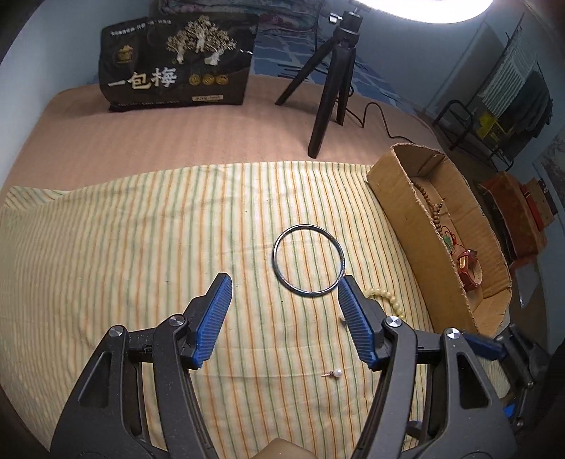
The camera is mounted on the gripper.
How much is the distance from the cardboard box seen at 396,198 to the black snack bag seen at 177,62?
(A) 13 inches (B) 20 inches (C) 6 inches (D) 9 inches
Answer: (A) 13 inches
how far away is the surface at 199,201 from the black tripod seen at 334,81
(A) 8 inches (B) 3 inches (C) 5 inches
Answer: (A) 8 inches
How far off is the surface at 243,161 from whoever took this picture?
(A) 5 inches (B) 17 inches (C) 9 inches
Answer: (C) 9 inches
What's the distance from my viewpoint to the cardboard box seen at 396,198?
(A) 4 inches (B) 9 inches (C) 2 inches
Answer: (B) 9 inches
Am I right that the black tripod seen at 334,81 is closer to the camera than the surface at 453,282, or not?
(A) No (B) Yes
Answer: (A) No
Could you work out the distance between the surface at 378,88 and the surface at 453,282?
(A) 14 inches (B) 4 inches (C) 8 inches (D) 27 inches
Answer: (D) 27 inches
